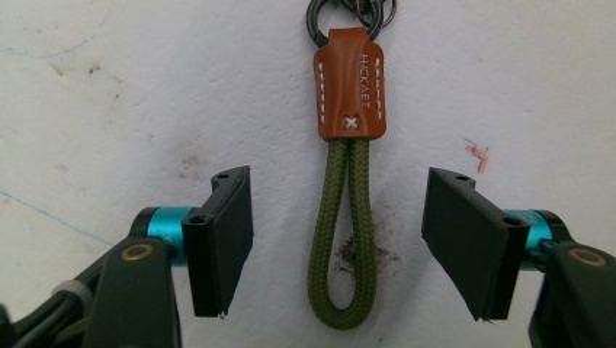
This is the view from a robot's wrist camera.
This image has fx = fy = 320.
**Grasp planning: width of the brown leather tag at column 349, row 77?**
2.3 centimeters.

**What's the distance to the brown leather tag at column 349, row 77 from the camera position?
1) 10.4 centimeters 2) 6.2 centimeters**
1

